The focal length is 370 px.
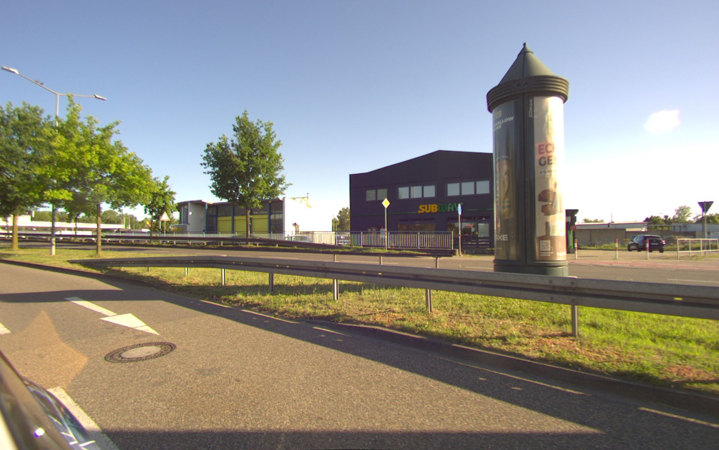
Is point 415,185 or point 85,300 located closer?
point 85,300

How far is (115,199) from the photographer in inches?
736

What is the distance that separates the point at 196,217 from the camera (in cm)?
5108

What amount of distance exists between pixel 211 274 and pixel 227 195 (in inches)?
683

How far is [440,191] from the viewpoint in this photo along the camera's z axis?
3178cm

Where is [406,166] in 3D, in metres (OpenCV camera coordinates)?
(4.69, -4.96, 33.36)

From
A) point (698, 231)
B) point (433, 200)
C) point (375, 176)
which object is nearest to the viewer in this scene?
point (433, 200)

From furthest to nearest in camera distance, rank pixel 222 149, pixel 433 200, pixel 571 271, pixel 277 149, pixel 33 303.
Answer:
1. pixel 433 200
2. pixel 277 149
3. pixel 222 149
4. pixel 33 303
5. pixel 571 271

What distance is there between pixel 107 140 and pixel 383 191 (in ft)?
71.0

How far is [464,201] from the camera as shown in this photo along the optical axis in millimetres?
30707

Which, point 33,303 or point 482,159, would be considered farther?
point 482,159

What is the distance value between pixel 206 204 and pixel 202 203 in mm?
824

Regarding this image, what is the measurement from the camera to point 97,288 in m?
10.2

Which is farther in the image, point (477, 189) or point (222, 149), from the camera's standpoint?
point (477, 189)

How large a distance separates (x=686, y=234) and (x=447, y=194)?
6560cm

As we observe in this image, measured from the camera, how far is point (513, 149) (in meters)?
8.02

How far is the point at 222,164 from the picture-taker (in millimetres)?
27127

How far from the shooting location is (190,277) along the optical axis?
11150 millimetres

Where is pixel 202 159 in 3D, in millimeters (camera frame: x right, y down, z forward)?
(-11214, -4592, 27716)

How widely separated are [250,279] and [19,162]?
70.3 ft

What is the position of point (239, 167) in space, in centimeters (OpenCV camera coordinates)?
(-828, -393, 2692)

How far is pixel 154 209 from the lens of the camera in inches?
1317

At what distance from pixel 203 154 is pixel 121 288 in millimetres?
19498
